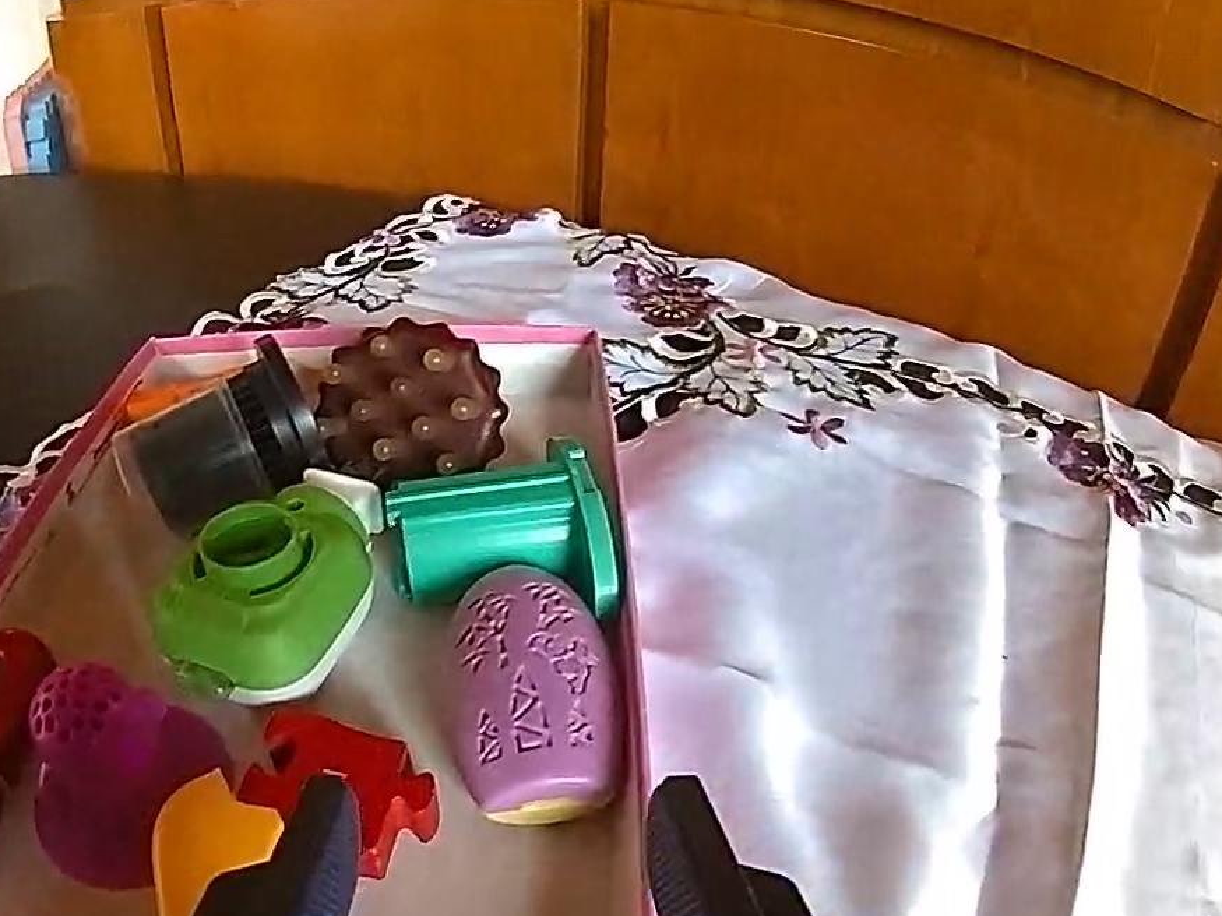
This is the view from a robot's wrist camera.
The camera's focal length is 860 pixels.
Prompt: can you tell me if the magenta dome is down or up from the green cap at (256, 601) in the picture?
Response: down

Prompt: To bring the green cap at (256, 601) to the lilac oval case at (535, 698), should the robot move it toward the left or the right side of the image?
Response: right

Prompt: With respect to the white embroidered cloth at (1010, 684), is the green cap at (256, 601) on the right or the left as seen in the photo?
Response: left

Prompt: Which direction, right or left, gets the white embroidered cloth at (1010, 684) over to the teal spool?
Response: left

